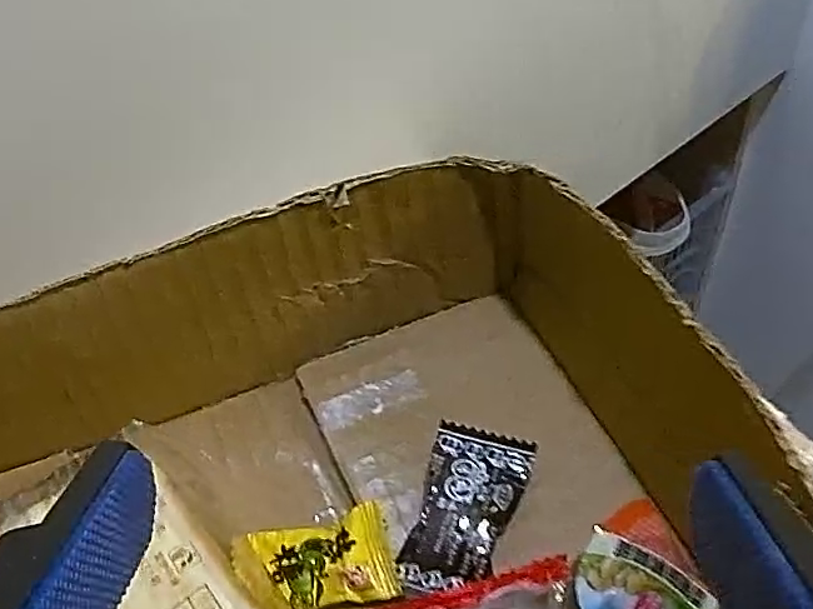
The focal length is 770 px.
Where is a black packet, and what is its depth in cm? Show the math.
Location: (467, 498)
Opposite edges: (421, 503), (504, 530)
Apparent size = √((504 − 421)² + (530 − 503)²) = 87 px
Actual size ≈ 2.4 cm
Depth = focal length × actual size / apparent size = 770 × 2.4 / 87 = 21.2 cm
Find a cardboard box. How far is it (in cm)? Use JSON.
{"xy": [163, 324], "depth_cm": 22.2}
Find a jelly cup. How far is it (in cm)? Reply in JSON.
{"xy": [641, 605], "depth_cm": 17.0}
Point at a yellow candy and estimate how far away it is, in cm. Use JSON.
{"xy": [310, 560], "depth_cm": 19.7}
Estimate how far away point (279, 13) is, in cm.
26.0
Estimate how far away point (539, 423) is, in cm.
23.2
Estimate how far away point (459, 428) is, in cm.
21.5
